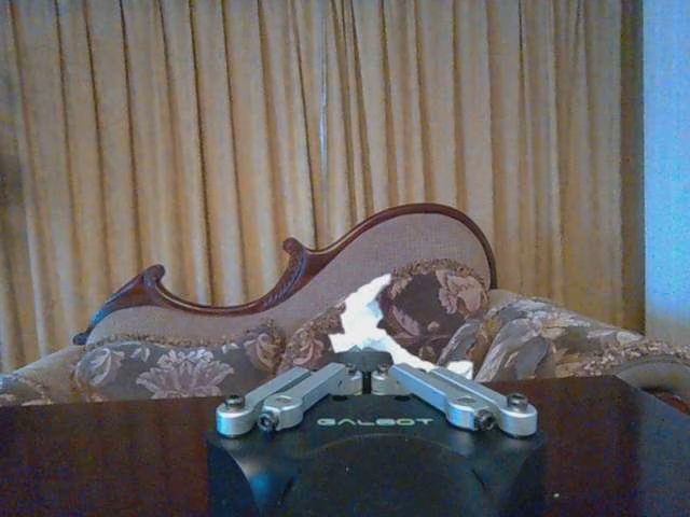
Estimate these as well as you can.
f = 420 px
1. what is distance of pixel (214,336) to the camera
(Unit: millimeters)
around 1541 millimeters
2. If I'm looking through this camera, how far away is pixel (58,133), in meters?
around 2.134 meters
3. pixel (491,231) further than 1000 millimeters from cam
yes
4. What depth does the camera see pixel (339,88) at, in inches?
around 84.1 inches
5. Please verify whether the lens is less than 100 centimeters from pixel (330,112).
no
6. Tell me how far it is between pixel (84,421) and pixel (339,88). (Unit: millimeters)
around 1998 millimeters
